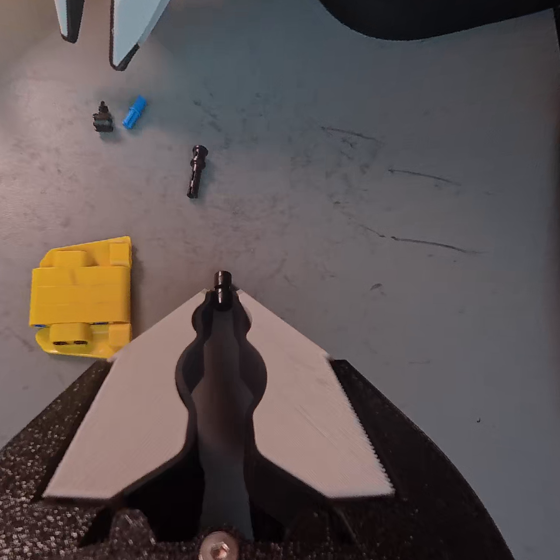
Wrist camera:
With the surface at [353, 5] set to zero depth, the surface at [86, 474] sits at -16 cm.
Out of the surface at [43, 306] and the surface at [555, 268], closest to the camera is the surface at [43, 306].
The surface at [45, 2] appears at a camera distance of 19 cm.
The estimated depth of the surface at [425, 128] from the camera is 21 cm.
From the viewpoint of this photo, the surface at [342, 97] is 21 cm away.
